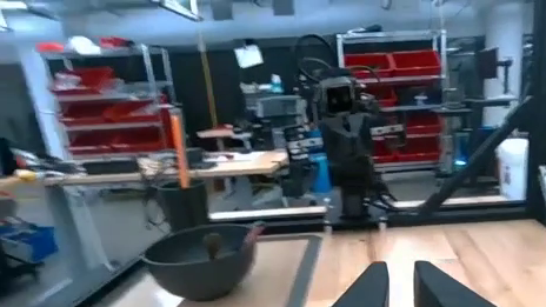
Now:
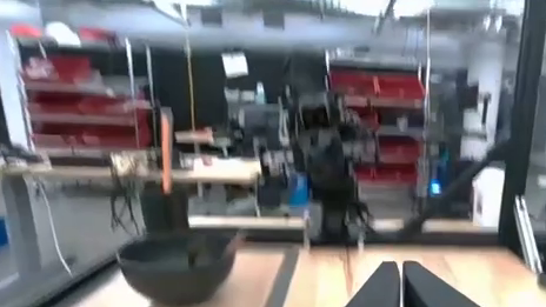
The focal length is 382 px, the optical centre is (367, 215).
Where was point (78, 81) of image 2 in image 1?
[103, 90]
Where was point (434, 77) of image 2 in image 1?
[451, 46]
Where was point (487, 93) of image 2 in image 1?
[508, 58]
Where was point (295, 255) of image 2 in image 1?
[318, 241]
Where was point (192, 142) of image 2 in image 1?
[214, 138]
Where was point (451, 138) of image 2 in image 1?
[472, 108]
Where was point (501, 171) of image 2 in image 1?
[525, 139]
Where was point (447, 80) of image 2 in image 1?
[465, 49]
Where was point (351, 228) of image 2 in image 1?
[371, 210]
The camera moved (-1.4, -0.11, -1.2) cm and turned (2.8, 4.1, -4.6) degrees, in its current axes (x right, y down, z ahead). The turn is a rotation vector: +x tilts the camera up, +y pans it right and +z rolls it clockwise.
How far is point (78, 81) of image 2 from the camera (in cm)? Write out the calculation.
Match in image 1: (103, 90)
Lens distortion: small
Corrected for the turn = (103, 90) rotated by (-2.8, -4.1, 4.6) degrees = (76, 82)
Disparity in x = 76 − 78 = -2 px, too small to triangulate
Depth ≈ 363.7 cm
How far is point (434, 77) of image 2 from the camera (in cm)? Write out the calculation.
Match in image 1: (451, 46)
Lens distortion: small
Corrected for the turn = (451, 46) rotated by (-2.8, -4.1, 4.6) degrees = (433, 76)
Disparity in x = 433 − 434 = -1 px, too small to triangulate
Depth ≈ 384.1 cm
